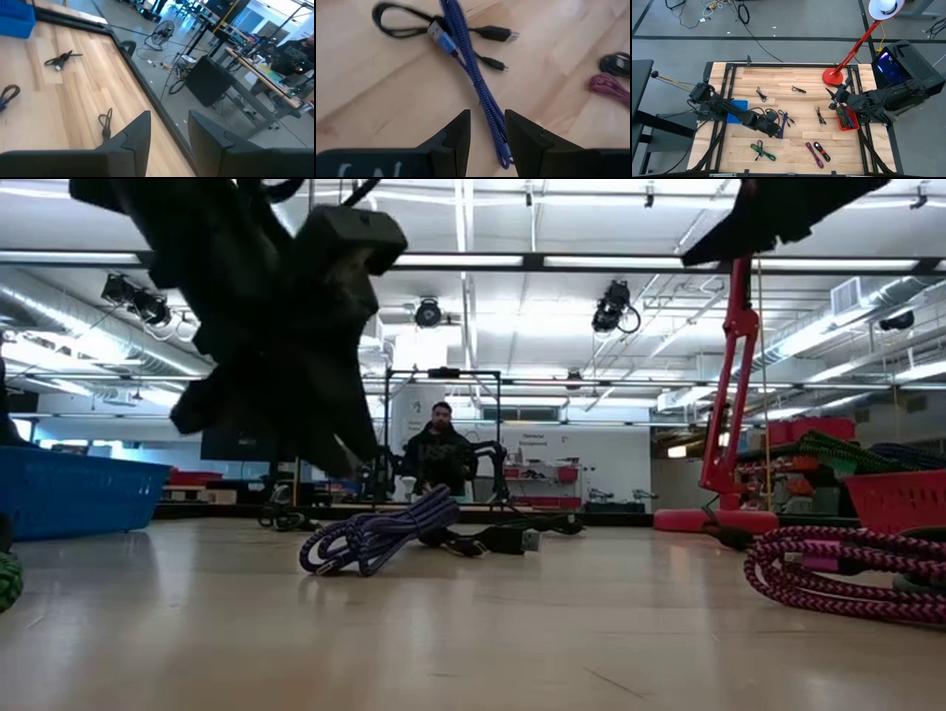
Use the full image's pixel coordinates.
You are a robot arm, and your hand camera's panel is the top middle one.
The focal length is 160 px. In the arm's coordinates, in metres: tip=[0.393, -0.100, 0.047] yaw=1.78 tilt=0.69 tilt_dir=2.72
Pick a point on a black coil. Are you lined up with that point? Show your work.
Black coil: pixel (615, 62)
Spot straight below the gripper: (461, 118)
Error right in the picture ≈ 0.233 m
Error up in the picture ≈ 0.083 m
Picture right, in the arm's axes = (cos(yaw), sin(yaw)) = (cos(1.78), sin(1.78)) = (-0.208, 0.978)
Picture up, in the arm's axes = (-sin(yaw), cos(yaw)) = (-0.978, -0.208)
Move = error right × picture right + error up × picture up = 0.233 × (-0.208, 0.978) + 0.083 × (-0.978, -0.208) = (-0.130, 0.211) m
New position = tip + move = (0.393, -0.100) + (-0.130, 0.211) = (0.263, 0.111) m
Distance to move = √((-0.130)² + 0.211²) = 0.248 m
Lined up (within 0.02 m)? 0.248 ≥ 0.02, so no
